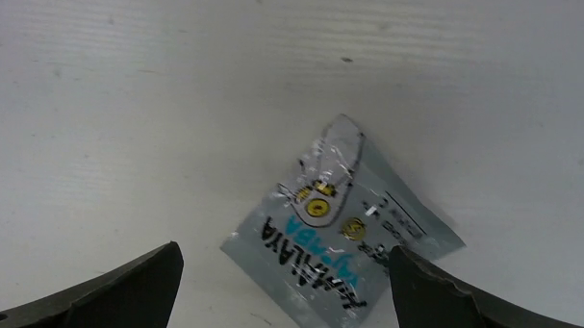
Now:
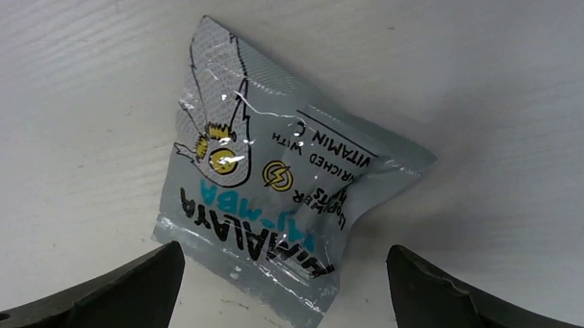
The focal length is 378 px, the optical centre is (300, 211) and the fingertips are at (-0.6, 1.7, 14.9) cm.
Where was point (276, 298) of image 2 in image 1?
[306, 318]
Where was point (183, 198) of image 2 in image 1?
[266, 224]
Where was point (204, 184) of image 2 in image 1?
[293, 219]
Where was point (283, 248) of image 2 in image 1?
[328, 281]
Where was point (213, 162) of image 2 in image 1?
[309, 206]
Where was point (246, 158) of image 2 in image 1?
[336, 210]
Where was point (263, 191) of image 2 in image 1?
[335, 236]
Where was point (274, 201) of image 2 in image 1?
[341, 245]
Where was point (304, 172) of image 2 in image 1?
[375, 231]
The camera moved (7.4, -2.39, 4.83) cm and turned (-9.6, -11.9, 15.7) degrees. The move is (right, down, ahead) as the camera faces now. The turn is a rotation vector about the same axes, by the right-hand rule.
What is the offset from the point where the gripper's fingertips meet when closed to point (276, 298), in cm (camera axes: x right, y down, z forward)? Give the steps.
Match in image 1: (306, 318)
Lens distortion: small
Without the rotation = (306, 318) rotated by (9.6, 11.9, -15.7) degrees = (404, 239)
Parallax in x = 404 - 276 = 128 px
Pixels from centre = 404 - 300 = 104 px
Depth = (focal length * move right - pixels from centre * move ahead) / parallax = (378 * 7.4 - 104 * 4.83) / 128 = (2797.2 - 502.32) / 128 = 2294.88 / 128 = 17.9 cm
Right of the camera = (x - centre x) * depth / focal length = (276 - 300) * 17.9 / 378 = -1.1 cm
Down from the camera = (y - centre y) * depth / focal length = (298 - 211) * 17.9 / 378 = 4.1 cm
From the fingertips = (right, down, depth) - fingertips = (-1.1, 4.1, 17.9) - (-0.6, 1.7, 14.9) = (-0.5, 2.4, 3.0) cm
Between the fingers? no
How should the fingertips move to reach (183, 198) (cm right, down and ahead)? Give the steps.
Match in image 1: (266, 224)
Lens distortion: small
Without the rotation = (266, 224) rotated by (9.6, 11.9, -15.7) degrees = (340, 159)
Parallax in x = 340 - 183 = 157 px
Pixels from centre = 340 - 300 = 40 px
Depth = (focal length * move right - pixels from centre * move ahead) / parallax = (378 * 7.4 - 40 * 4.83) / 157 = (2797.2 - 193.2) / 157 = 2604 / 157 = 16.6 cm
Right of the camera = (x - centre x) * depth / focal length = (183 - 300) * 16.6 / 378 = -5.1 cm
Down from the camera = (y - centre y) * depth / focal length = (198 - 211) * 16.6 / 378 = -0.6 cm
From the fingertips = (right, down, depth) - fingertips = (-5.1, -0.6, 16.6) - (-0.6, 1.7, 14.9) = (-4.5, -2.3, 1.7) cm
Between the fingers? no
